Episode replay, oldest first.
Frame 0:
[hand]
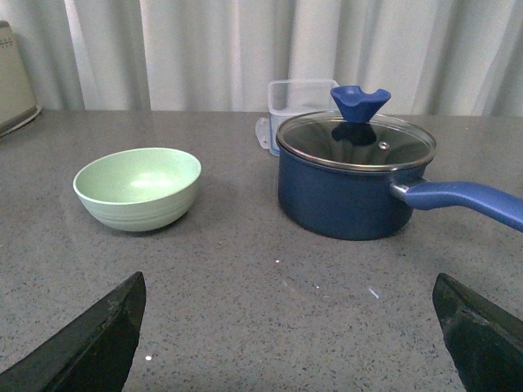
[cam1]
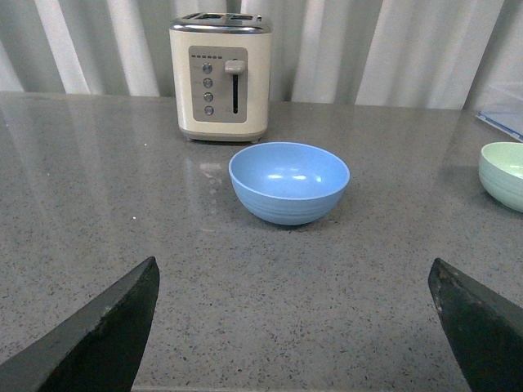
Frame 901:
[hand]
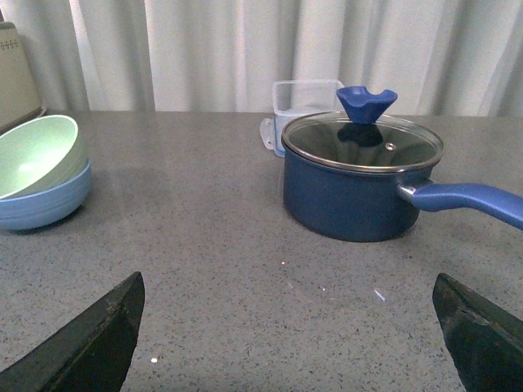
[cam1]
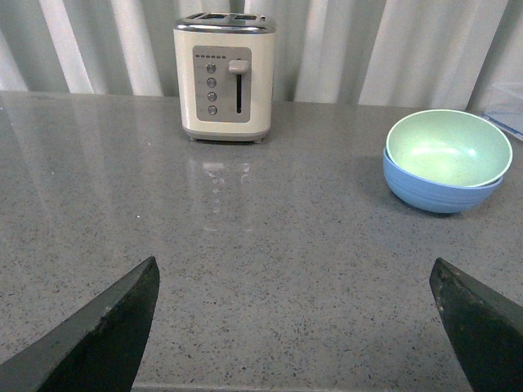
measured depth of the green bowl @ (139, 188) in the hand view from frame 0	16.7 inches.
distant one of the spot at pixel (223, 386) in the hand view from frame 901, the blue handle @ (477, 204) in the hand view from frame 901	The blue handle @ (477, 204) in the hand view from frame 901.
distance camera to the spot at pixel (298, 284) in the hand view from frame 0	12.2 inches.
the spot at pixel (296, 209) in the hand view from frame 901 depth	15.2 inches.
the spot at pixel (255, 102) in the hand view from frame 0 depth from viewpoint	29.8 inches.
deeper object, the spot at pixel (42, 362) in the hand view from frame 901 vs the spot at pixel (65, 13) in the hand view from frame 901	The spot at pixel (65, 13) in the hand view from frame 901.
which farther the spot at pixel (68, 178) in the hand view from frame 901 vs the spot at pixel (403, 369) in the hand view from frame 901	The spot at pixel (68, 178) in the hand view from frame 901.
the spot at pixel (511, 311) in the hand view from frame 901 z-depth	11.3 inches.
